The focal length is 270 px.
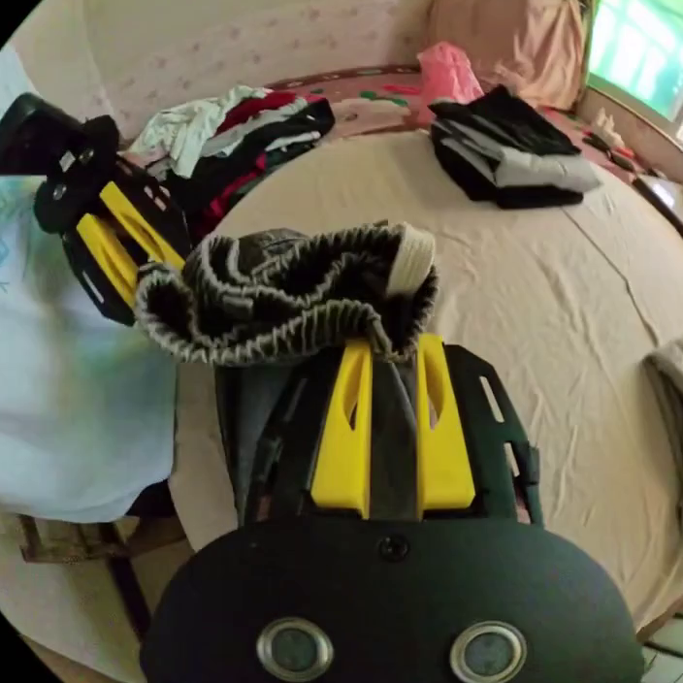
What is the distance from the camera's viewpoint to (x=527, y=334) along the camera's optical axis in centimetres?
34.0

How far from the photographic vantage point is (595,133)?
73.2 centimetres

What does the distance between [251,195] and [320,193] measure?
18.0 centimetres

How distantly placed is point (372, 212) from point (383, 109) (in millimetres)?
988

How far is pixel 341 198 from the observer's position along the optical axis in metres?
0.526

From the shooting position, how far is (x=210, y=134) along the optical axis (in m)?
0.583

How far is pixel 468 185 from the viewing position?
0.477 m

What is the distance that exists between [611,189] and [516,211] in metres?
0.466

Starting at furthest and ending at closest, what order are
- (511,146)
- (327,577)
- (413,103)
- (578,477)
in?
(413,103), (511,146), (578,477), (327,577)

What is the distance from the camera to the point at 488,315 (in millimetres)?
364

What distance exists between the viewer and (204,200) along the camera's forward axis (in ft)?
2.004

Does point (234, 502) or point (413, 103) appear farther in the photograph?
point (413, 103)

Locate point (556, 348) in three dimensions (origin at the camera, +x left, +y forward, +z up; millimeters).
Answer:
(-318, 322, -12)

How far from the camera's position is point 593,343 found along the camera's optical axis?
12.22 inches

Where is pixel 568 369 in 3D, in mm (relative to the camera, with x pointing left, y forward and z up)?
(-328, 305, -43)

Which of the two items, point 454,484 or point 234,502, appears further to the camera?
point 234,502

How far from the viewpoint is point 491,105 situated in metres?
0.457

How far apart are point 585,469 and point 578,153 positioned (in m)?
0.661

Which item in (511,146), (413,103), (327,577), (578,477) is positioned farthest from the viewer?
(413,103)

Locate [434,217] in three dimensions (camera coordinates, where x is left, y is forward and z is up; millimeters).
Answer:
(-171, 466, 238)

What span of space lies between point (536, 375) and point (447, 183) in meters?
0.450

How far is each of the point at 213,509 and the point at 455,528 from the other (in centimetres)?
37.6

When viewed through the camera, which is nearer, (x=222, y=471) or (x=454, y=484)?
(x=454, y=484)
